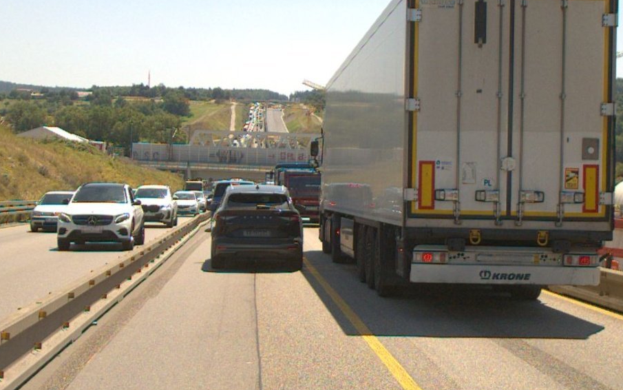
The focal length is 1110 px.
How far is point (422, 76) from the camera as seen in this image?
519 inches

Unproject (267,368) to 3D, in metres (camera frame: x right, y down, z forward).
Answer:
(-0.38, 1.42, 9.58)

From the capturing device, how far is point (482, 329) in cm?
1266

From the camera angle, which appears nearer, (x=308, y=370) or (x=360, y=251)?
(x=308, y=370)

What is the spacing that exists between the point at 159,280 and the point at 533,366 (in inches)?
391

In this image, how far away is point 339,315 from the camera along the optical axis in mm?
13713

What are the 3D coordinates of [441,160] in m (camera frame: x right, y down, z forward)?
(1.54, -0.38, 13.16)

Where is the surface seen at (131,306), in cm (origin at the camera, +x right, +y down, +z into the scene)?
(-237, 139, 1453)

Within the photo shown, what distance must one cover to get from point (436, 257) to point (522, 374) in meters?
3.82

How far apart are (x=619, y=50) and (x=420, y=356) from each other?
4951 mm

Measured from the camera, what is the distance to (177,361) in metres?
9.87

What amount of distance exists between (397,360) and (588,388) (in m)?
1.95

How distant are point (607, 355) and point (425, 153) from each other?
137 inches

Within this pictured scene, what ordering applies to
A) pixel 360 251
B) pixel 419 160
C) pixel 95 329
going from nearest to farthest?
pixel 95 329 → pixel 419 160 → pixel 360 251

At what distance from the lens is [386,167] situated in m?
15.6

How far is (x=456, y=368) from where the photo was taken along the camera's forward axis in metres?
9.81

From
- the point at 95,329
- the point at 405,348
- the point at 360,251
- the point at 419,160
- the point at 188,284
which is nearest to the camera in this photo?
the point at 405,348

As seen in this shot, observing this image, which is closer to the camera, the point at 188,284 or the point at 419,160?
the point at 419,160

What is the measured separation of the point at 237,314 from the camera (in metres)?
13.9

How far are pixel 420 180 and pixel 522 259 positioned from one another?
5.17ft

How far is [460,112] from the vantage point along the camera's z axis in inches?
520

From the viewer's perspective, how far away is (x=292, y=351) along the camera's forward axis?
10.6 meters

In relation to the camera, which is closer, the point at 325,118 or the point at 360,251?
the point at 360,251
